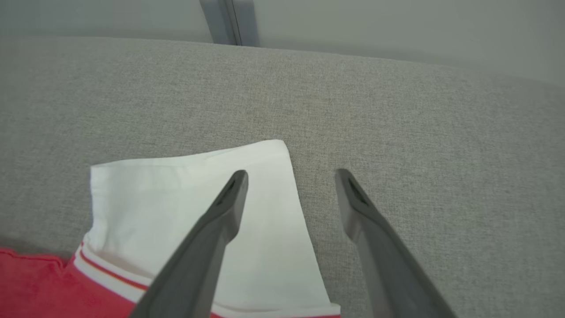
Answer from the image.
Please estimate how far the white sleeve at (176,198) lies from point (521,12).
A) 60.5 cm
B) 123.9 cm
A
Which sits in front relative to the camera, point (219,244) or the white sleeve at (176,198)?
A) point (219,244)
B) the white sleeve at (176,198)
A
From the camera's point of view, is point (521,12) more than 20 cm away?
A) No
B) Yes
B
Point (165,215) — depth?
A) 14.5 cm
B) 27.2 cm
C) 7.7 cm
A
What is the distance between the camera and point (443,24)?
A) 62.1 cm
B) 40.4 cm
B
